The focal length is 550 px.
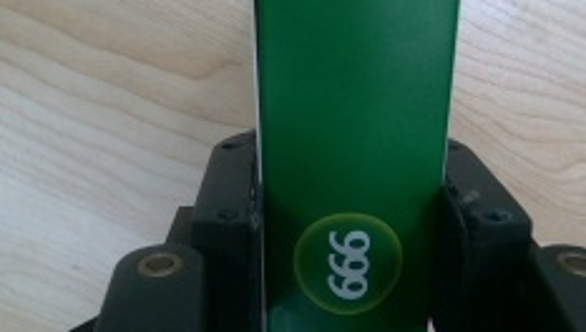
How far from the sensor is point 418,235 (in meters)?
0.088

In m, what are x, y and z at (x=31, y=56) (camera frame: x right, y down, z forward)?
(-0.101, -0.042, 0.209)

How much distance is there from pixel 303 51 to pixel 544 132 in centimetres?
18.0

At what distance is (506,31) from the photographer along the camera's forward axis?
212 mm

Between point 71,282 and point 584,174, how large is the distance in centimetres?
22.7

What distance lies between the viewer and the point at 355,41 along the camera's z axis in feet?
0.256

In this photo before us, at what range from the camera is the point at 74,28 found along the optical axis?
0.206 m

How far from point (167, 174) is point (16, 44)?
0.250ft

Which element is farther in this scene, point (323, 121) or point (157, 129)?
point (157, 129)

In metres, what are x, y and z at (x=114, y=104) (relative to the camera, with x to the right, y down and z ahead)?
(-0.071, -0.025, 0.216)

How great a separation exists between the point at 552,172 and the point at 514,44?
0.059 metres

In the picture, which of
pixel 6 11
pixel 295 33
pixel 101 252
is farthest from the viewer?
pixel 101 252

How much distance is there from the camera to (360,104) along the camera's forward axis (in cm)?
8.1

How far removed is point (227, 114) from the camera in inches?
8.62

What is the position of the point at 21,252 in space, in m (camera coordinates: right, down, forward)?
(-0.117, 0.037, 0.235)

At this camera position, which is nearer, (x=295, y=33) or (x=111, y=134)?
(x=295, y=33)

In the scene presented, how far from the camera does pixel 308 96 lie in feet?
0.264

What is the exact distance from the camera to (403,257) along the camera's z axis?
0.089m

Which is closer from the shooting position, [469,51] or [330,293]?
[330,293]

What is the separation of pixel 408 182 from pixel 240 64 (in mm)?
140

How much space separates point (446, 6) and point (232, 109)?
14.9 centimetres

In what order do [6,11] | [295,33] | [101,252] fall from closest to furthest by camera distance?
[295,33]
[6,11]
[101,252]

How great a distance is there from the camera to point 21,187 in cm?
22.6
